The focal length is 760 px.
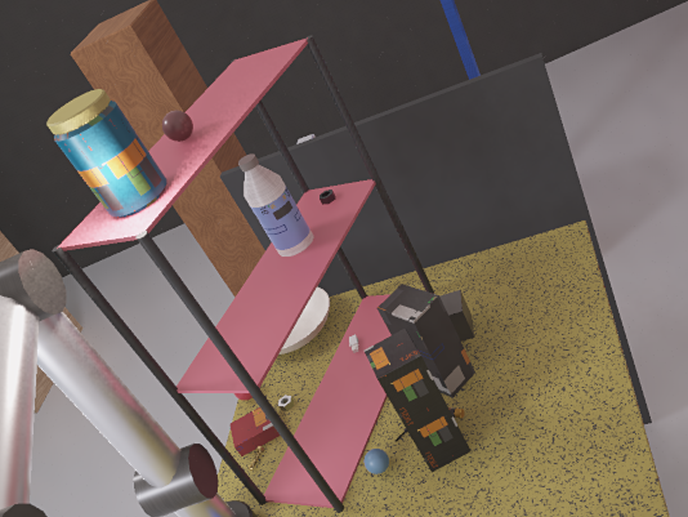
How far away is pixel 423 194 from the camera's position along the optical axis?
5.680ft

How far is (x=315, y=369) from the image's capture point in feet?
4.835

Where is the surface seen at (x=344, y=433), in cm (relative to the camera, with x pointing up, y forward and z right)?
(-30.0, 129.0, 0.1)

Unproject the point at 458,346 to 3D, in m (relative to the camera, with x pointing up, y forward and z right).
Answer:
(-0.144, 1.237, 0.187)

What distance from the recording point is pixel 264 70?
1187 millimetres

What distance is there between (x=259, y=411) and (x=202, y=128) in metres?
0.559

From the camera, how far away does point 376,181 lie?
135.7 centimetres

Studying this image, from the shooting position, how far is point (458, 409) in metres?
1.210

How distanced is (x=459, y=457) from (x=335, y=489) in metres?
0.207

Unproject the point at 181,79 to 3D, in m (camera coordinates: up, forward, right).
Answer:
(0.582, 2.515, -0.530)

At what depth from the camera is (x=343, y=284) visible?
6.256ft

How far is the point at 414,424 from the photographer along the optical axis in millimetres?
1096

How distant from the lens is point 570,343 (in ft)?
4.062

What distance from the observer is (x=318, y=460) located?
49.84 inches
